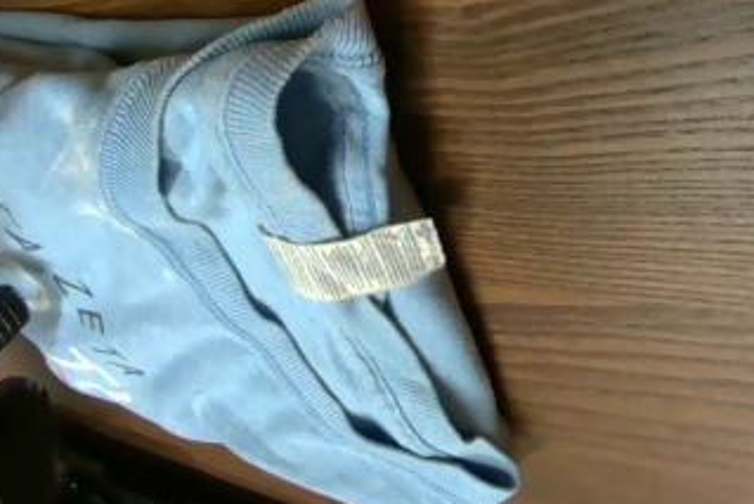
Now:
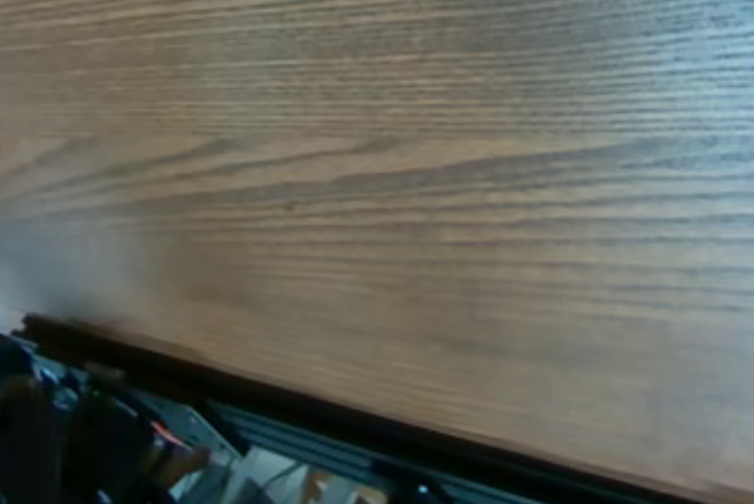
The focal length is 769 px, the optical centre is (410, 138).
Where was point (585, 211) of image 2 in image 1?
[586, 361]
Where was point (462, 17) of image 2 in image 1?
[485, 179]
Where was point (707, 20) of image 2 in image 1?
[710, 209]
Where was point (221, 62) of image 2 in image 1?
hidden
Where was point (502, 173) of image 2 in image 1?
[510, 319]
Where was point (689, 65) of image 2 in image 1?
[691, 244]
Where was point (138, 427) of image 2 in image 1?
out of view
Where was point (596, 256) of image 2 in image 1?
[594, 404]
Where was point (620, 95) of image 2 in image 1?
[626, 263]
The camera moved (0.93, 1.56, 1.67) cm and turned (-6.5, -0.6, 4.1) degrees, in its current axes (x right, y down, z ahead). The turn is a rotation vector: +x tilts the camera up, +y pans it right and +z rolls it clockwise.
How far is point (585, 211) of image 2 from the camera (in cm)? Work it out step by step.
Same point in image 1: (586, 361)
Lens distortion: small
Without the rotation = (586, 361) rotated by (6.5, 0.6, -4.1) degrees = (602, 257)
Parallax in y = 257 - 211 = 46 px
Pixels from centre = 257 - 138 = 119 px
Depth = (focal length × move down - pixels from centre × move ahead) / parallax = (769 × 1.56 - 119 × 1.67) / 46 = (1199.64 - 198.73) / 46 = 1000.91 / 46 = 21.8 cm
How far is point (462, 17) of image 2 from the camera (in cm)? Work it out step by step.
Same point in image 1: (485, 179)
Lens distortion: small
Without the rotation = (485, 179) rotated by (6.5, 0.6, -4.1) degrees = (493, 86)
Parallax in y = 86 - 17 = 69 px
Pixels from centre = 86 - 138 = -52 px
Depth = (focal length × move down - pixels from centre × move ahead) / parallax = (769 × 1.56 - (-52) × 1.67) / 69 = (1199.64 - (-86.84)) / 69 = 1286.48 / 69 = 18.6 cm
